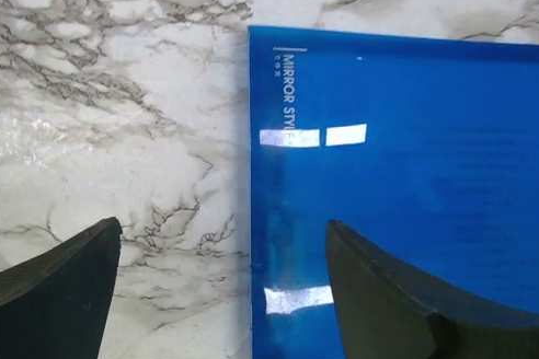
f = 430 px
fingertip plane to the white strip at (271,137) (inches) = 5
the white strip at (271,137) left or right of hand = right
